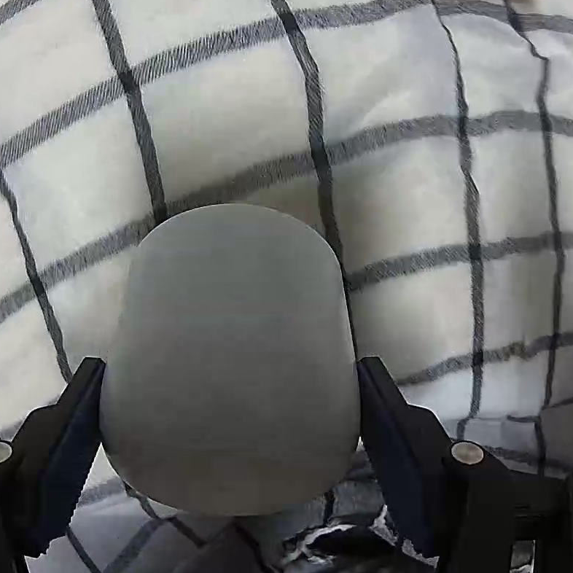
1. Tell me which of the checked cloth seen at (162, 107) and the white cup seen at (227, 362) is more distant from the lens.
the checked cloth
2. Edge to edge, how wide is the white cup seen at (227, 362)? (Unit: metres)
0.058 metres
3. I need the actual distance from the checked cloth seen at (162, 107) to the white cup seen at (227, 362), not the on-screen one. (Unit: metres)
0.101 metres
